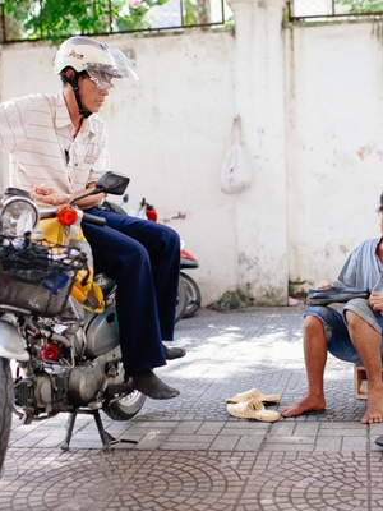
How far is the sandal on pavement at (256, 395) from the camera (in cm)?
451.6
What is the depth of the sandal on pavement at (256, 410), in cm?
425.0
